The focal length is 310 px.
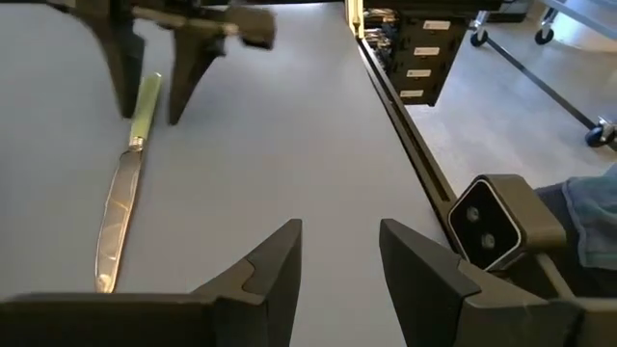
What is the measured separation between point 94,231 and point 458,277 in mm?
216

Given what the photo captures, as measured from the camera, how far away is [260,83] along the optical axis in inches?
12.75

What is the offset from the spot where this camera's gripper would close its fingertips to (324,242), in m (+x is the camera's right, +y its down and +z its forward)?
(-0.002, 0.024, 0.094)

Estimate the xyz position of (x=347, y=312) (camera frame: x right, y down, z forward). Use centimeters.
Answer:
(2.0, 7.6, 17.5)

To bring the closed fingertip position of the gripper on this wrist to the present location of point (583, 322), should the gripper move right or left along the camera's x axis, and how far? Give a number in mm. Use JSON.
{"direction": "right", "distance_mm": 21}

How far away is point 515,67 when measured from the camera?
7.341 ft

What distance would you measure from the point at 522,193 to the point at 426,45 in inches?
17.77

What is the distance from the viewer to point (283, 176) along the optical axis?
23.9 cm

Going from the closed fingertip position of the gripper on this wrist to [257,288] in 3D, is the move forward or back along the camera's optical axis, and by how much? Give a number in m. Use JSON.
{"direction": "back", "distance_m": 0.050}

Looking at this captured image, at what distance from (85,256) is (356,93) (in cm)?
26.5

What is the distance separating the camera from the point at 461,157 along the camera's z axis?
1.537m

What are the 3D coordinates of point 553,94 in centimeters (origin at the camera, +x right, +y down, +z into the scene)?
(158.1, -53.3, 201.2)

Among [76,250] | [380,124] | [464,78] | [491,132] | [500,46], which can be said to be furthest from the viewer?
[500,46]

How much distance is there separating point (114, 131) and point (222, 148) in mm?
95

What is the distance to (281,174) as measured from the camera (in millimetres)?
241

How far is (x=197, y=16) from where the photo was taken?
0.717 feet

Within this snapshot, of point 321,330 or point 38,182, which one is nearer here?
point 321,330

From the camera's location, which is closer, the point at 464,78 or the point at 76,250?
the point at 76,250

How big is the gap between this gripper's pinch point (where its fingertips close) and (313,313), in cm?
8.6

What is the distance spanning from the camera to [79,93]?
295 mm

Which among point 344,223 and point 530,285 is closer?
point 530,285

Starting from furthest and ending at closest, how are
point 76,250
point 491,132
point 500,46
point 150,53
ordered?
point 500,46 > point 491,132 > point 150,53 > point 76,250

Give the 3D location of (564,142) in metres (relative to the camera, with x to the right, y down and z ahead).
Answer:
(1.379, -0.189, 1.682)

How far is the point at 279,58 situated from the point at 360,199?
21.4 cm

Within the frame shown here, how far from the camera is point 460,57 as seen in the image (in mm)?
2288

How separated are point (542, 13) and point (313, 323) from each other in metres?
3.869

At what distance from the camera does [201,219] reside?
209mm
